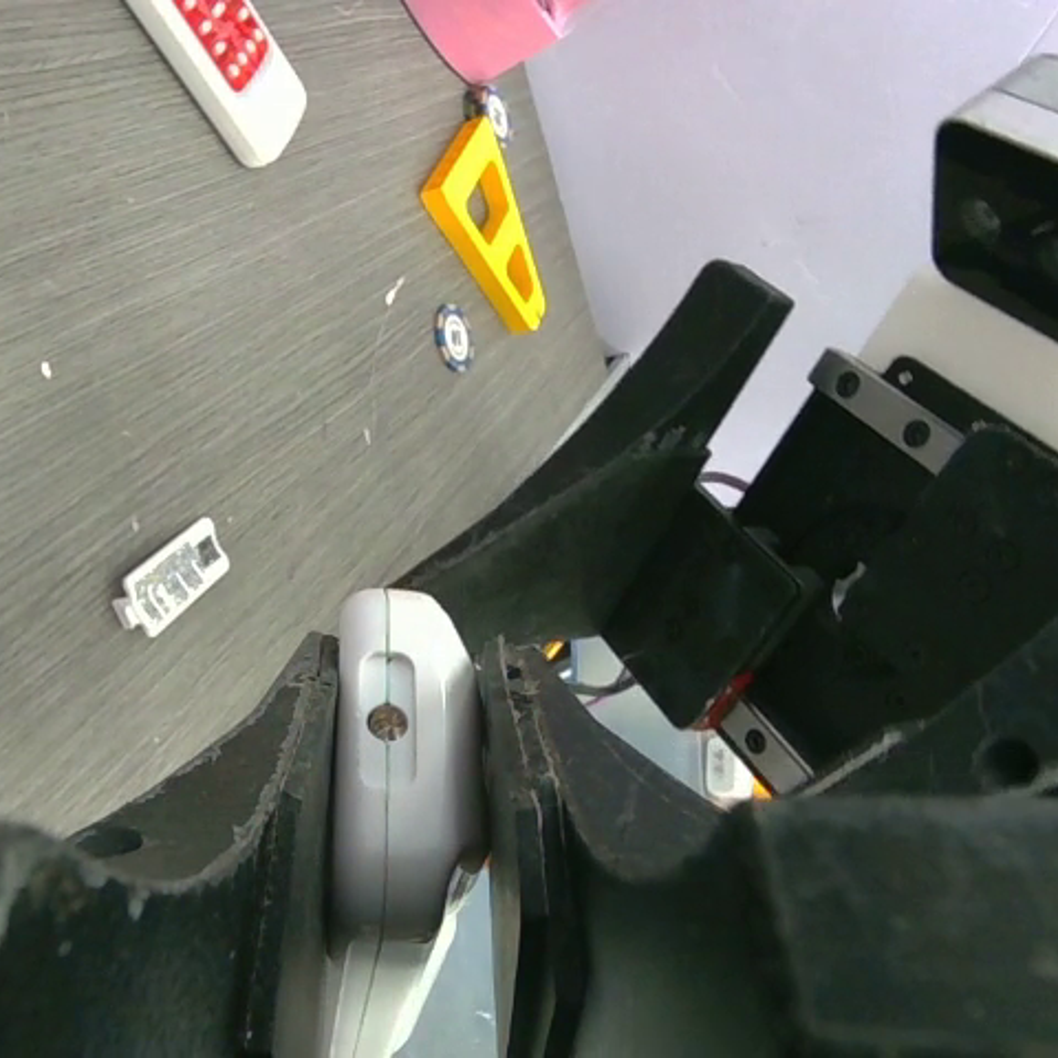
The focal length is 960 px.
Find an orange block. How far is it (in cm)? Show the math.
Location: (494, 243)
Endpoints: (452, 144), (507, 326)
Apparent size = sqrt((507 - 452)**2 + (326 - 144)**2) = 190 px
Real size ~ 11.7 cm
Distance from the camera = focal length * real size / apparent size = 960 * 11.7 / 190 = 59.1 cm
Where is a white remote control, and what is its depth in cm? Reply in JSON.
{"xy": [221, 49], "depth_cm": 38.6}
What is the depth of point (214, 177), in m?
0.399
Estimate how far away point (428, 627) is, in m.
0.130
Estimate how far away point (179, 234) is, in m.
0.378
